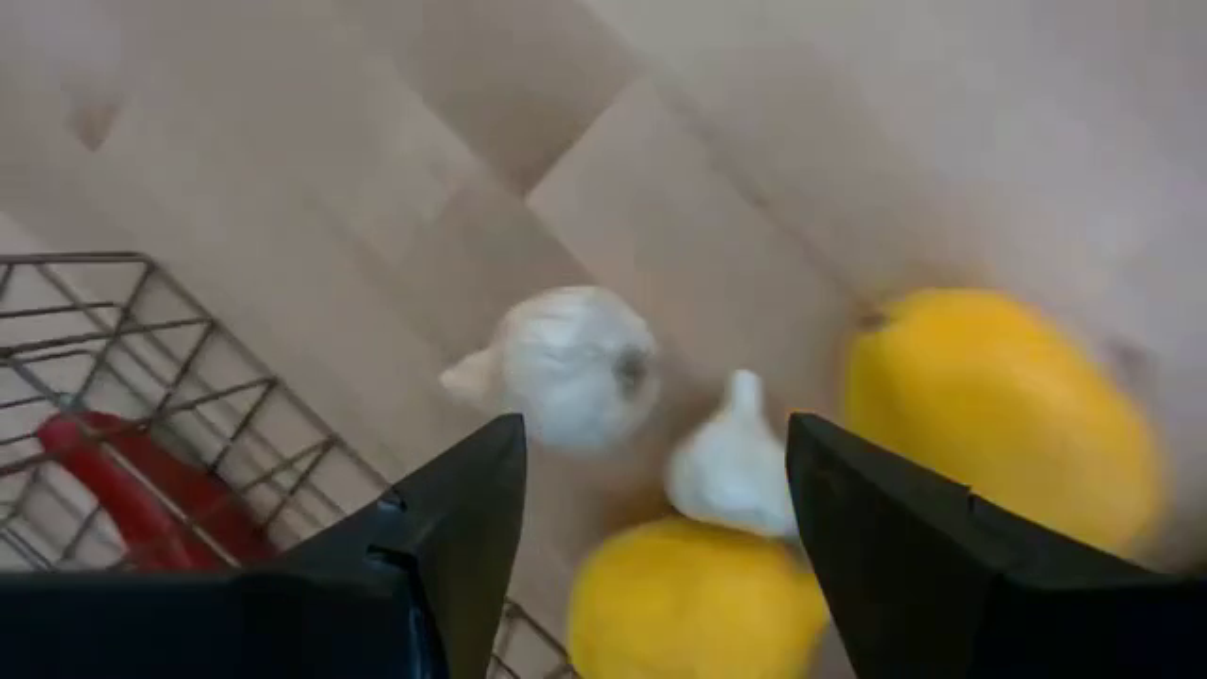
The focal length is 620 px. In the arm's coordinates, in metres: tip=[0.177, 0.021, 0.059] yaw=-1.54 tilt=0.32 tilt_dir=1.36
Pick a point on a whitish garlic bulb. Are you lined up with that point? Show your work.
Whitish garlic bulb: pixel (562, 370)
Where the gripper would land: (710, 348)
Offset right in the image ≈ -0.029 m
Offset up in the image ≈ 0.002 m
Image right, in the arm's axes = (cos(yaw), sin(yaw)) = (cos(-1.54), sin(-1.54)) = (0.031, -1.000)
Image up, in the arm's axes = (-sin(yaw), cos(yaw)) = (1.000, 0.031)
Move = offset right × image right + offset up × image up = -0.029 × (0.031, -1.000) + 0.002 × (1.000, 0.031) = (0.001, 0.029) m
New position = tip + move = (0.177, 0.021) + (0.001, 0.029) = (0.178, 0.050) m
Length of the move = √(0.001² + 0.029²) = 0.029 m
Lined up (within 0.02 m)? 0.029 ≥ 0.02, so no
